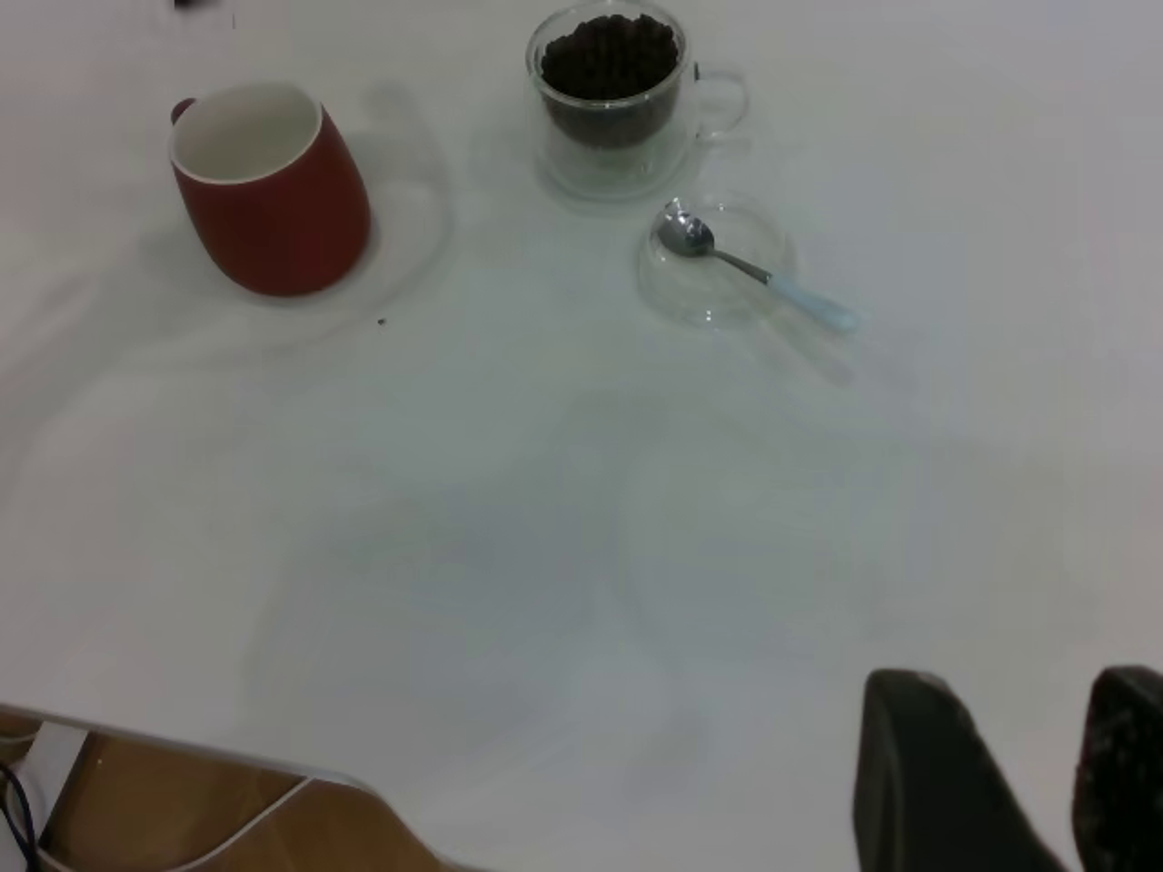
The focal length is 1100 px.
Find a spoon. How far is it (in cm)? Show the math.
Position in the image: (684, 235)
Edge pixels: (659, 216), (842, 332)
Size in the image = sqrt((842 - 659)^2 + (332 - 216)^2) = 217 px
Actual size: about 11.9 cm
Distance = focal length * actual size / size in the image = 1100 * 11.9 / 217 = 60.3 cm
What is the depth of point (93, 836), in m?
1.246
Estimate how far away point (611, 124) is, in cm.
57.9
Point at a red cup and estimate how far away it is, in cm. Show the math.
Position in the image: (264, 168)
Edge pixels: (238, 86), (307, 293)
Size in the image = sqrt((307 - 238)^2 + (293 - 86)^2) = 218 px
Actual size: about 11.0 cm
Distance = focal length * actual size / size in the image = 1100 * 11.0 / 218 = 55.5 cm
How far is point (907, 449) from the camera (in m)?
0.523
